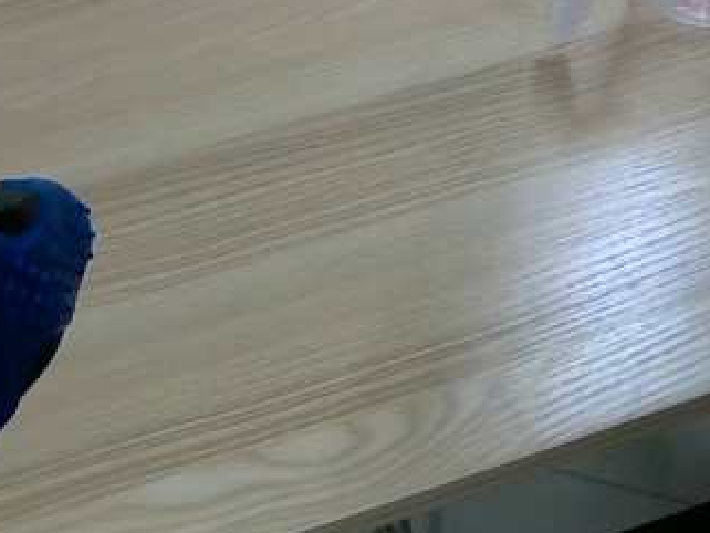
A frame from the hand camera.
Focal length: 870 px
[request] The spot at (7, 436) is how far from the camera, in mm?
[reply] The camera is 342 mm from the spot at (7, 436).
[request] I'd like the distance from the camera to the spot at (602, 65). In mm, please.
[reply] Roughly 424 mm.
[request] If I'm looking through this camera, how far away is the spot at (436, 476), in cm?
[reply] Roughly 30.8 cm.
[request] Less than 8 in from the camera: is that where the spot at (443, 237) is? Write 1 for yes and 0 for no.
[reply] 0
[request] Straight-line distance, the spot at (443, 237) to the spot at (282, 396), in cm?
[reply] roughly 9.7 cm
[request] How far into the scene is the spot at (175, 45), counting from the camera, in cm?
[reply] I'd estimate 48.2 cm.
